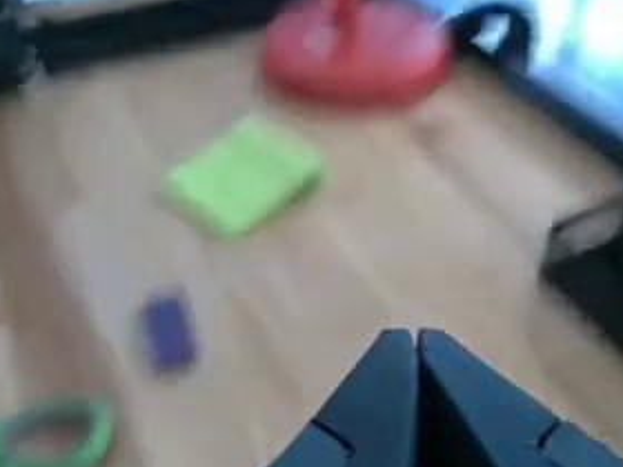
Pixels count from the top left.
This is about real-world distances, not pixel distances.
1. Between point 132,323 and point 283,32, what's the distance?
Just about 28.2 cm.
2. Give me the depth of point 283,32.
55.5 cm from the camera.
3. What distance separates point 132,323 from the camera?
Point 132,323 sits about 36.7 cm away.
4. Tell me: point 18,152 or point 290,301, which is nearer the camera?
Point 290,301, I think.
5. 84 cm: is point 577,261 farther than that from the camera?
No.
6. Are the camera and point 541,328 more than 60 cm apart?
No.
